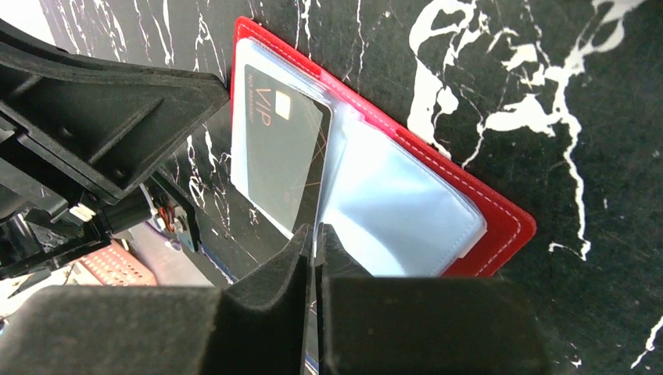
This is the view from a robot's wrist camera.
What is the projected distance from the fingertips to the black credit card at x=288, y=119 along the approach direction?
The black credit card at x=288, y=119: 1.6 inches.

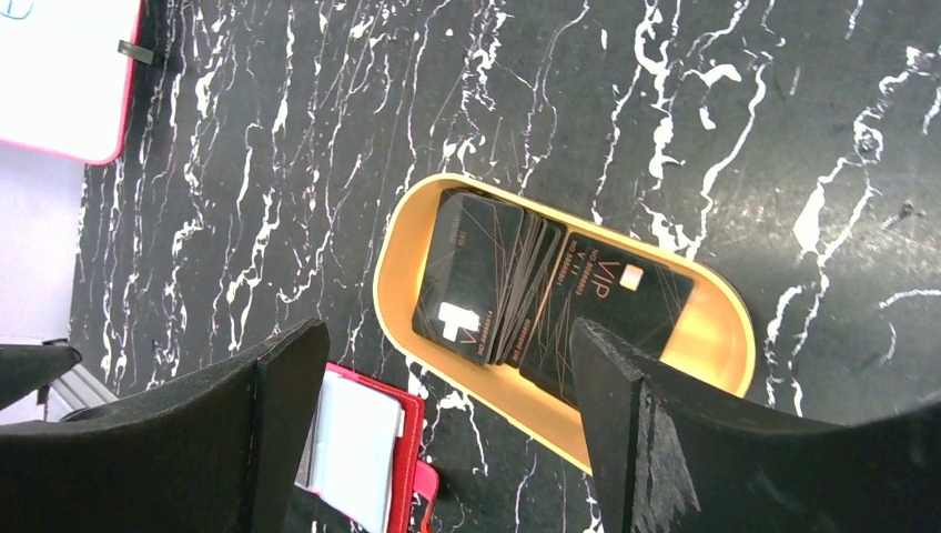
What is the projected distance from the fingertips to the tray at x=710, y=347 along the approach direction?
The tray at x=710, y=347: 1.1 inches.

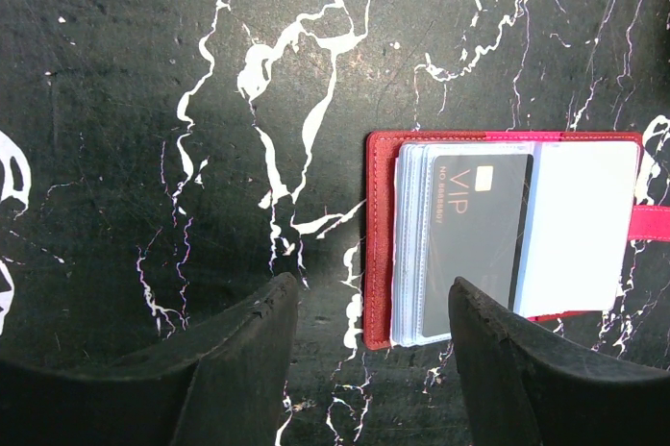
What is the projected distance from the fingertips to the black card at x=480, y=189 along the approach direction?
The black card at x=480, y=189: 2.0 inches.

